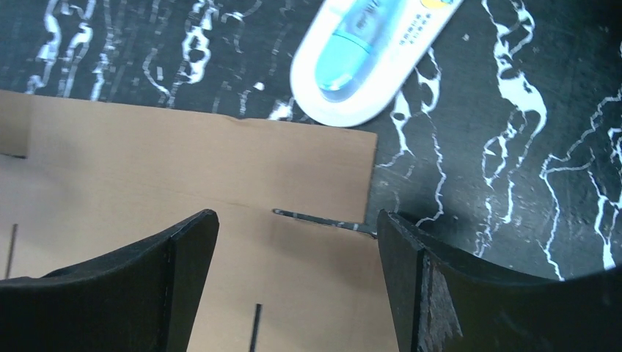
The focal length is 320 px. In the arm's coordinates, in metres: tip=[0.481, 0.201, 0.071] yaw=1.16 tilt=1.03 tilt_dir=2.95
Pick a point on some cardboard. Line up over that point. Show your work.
Cardboard: at (128, 166)
Spot straight below the gripper: (327, 216)
Error right in the image ≈ -0.164 m
Error up in the image ≈ 0.040 m
Image right, in the arm's axes = (cos(yaw), sin(yaw)) = (cos(1.16), sin(1.16)) = (0.399, 0.917)
Image up, in the arm's axes = (-sin(yaw), cos(yaw)) = (-0.917, 0.399)
Move = error right × image right + error up × image up = -0.164 × (0.399, 0.917) + 0.040 × (-0.917, 0.399) = (-0.102, -0.134) m
Target = tip + move = (0.481, 0.201) + (-0.102, -0.134) = (0.379, 0.067) m
Length of the move = √((-0.102)² + (-0.134)²) = 0.168 m
Lined up to begin with (within 0.02 m)? 0.168 ≥ 0.02, so no
